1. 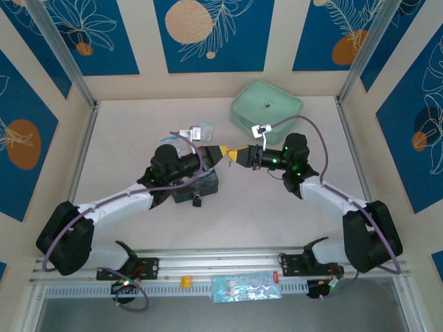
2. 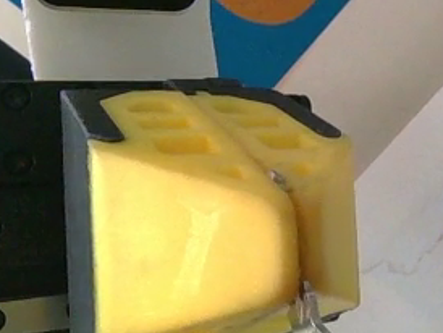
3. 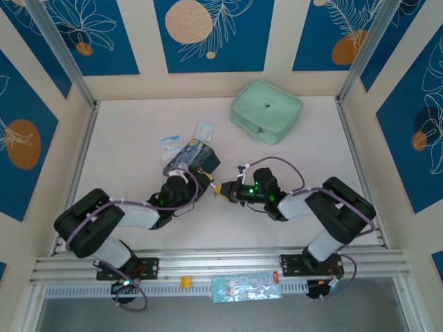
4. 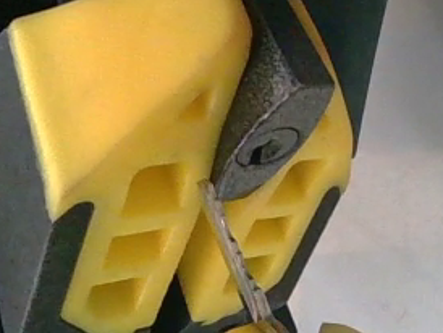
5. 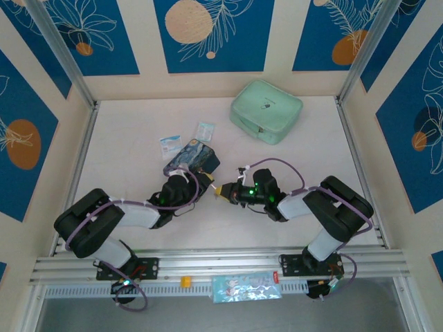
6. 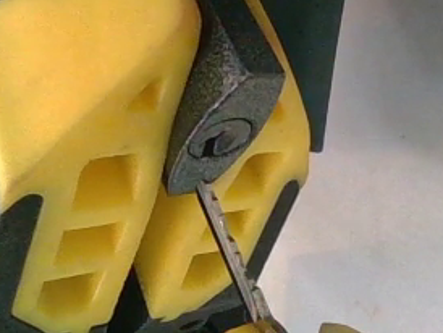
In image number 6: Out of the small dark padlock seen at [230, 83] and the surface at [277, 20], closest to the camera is the small dark padlock seen at [230, 83].
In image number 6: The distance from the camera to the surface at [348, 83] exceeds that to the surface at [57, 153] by 17 cm.
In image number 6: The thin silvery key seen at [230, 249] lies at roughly 11 cm from the camera.
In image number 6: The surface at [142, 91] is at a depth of 9 cm.
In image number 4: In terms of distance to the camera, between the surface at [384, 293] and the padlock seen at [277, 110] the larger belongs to the surface at [384, 293].
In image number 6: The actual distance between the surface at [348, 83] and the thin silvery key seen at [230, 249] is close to 16 cm.
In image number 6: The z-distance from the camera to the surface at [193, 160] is 10 cm.
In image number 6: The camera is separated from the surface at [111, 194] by 10 cm.
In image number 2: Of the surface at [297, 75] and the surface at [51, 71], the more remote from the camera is the surface at [297, 75].
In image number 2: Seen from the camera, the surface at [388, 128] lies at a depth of 77 cm.
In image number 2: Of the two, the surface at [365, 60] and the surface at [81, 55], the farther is the surface at [365, 60].
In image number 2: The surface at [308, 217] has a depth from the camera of 9 cm.
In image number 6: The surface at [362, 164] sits 25 cm from the camera.
